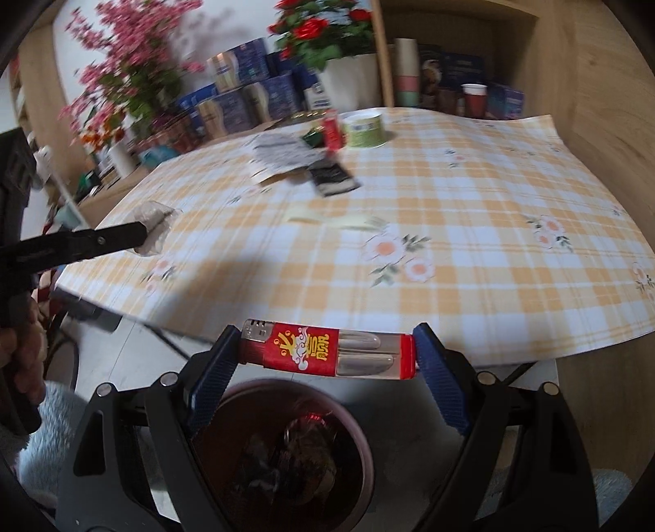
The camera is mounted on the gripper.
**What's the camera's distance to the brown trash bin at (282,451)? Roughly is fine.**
13 inches

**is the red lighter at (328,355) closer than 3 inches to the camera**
No

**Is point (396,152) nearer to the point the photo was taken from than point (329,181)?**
No

